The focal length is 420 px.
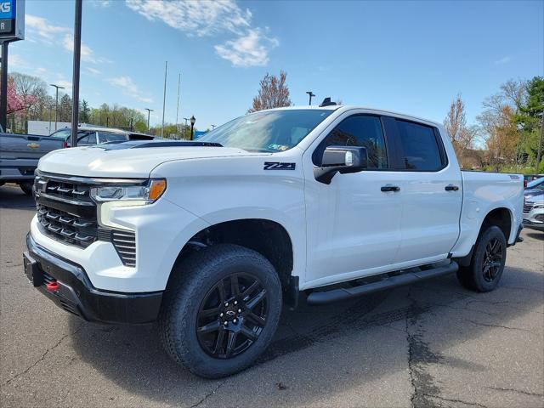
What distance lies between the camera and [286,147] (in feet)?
10.7

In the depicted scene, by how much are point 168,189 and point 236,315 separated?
3.32 feet

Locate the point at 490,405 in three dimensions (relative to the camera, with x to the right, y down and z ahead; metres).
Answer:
(1.43, 1.32, 2.76)

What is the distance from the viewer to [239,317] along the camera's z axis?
2883 mm

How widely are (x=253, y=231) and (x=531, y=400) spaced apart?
2242 mm

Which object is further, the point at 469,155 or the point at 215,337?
the point at 469,155

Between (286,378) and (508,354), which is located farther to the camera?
(508,354)

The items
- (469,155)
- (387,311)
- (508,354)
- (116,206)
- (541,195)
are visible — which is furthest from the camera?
(469,155)

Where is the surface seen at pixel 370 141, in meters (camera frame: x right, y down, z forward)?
(0.89, -0.57, 3.82)

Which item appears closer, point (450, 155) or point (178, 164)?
point (178, 164)

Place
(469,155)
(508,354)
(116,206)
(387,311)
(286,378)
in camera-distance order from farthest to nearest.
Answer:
(469,155), (387,311), (508,354), (286,378), (116,206)

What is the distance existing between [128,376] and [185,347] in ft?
1.77

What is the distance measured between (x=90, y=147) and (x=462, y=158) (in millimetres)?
42221

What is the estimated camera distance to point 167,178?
2.45m

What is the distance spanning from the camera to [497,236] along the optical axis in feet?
17.2

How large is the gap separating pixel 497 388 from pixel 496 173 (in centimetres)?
304

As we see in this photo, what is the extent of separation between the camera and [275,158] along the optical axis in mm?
2939

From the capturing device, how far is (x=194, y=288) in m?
2.58

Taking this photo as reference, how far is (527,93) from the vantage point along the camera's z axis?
51812mm

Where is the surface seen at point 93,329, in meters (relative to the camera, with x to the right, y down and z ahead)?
(-1.47, 1.03, 3.47)

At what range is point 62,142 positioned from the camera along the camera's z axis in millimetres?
10867

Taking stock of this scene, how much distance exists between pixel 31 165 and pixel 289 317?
822cm

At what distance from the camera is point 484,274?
5.27m
